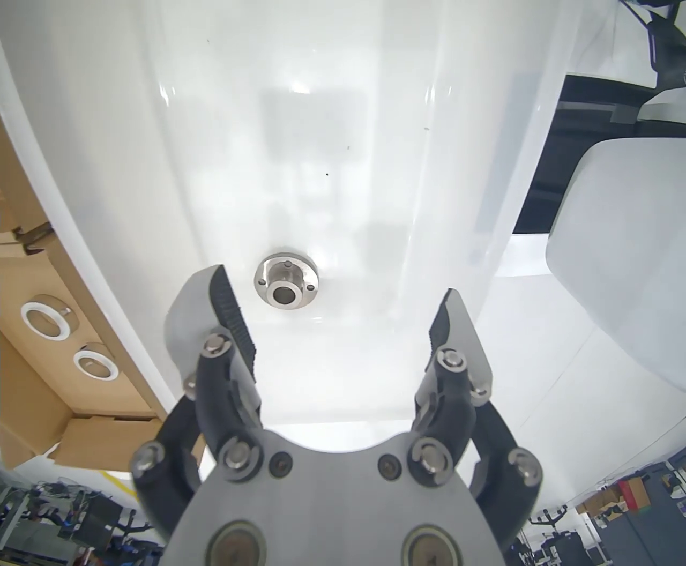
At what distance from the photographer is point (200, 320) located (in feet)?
0.312

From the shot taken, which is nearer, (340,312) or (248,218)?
(248,218)

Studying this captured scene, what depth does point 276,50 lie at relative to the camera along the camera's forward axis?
0.468 ft

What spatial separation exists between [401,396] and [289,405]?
0.492 feet

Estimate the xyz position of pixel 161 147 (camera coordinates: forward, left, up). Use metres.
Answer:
(0.169, 0.119, 0.095)

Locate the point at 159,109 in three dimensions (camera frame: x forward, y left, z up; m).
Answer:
(0.156, 0.112, 0.114)

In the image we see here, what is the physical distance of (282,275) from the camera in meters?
0.209

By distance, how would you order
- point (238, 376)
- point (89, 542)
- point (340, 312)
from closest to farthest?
point (238, 376) → point (340, 312) → point (89, 542)

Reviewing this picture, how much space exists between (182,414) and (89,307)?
0.159 m

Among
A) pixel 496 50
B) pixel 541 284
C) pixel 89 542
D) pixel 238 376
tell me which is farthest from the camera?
pixel 89 542

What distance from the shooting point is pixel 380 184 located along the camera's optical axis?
0.615ft

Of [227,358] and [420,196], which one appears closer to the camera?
[227,358]

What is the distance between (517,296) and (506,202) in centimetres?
108.7

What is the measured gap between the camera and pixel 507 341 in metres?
1.220

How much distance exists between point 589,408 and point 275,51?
101.32 inches

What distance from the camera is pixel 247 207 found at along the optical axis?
19.4cm

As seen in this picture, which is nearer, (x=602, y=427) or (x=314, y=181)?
(x=314, y=181)

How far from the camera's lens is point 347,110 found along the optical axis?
161mm

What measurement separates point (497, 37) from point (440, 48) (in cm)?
3.5

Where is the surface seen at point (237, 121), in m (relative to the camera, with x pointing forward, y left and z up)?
(0.163, 0.063, 0.107)

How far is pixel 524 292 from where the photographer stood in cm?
105.3

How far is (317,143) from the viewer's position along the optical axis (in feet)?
0.562

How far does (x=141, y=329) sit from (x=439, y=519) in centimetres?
26.0
